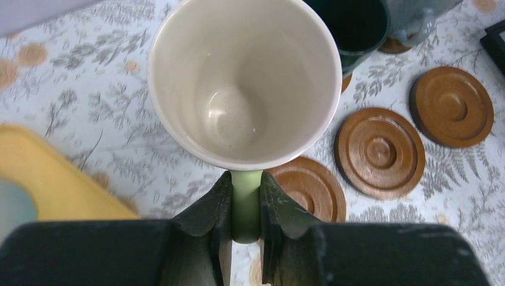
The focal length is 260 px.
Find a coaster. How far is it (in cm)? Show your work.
Position in the image: (379, 149)
Edges: (345, 121), (415, 184)
Apparent span = sqrt((415 - 345)^2 + (184 - 121)^2) = 94 px
Physical span: about 10.7 cm
Distance = focal length * physical span / apparent span = 260 * 10.7 / 94 = 29.6 cm
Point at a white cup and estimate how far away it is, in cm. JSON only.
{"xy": [244, 71], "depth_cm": 15.6}
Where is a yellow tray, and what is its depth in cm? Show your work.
Position in the image: (69, 196)
Edges: (37, 210), (73, 165)
Apparent span = sqrt((73 - 37)^2 + (210 - 165)^2) = 58 px
Physical span: about 5.3 cm
Distance = focal length * physical span / apparent span = 260 * 5.3 / 58 = 23.8 cm
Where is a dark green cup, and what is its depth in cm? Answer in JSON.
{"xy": [355, 18], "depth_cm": 26.8}
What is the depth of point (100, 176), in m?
0.26
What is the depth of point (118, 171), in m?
0.27
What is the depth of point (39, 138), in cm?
25.6
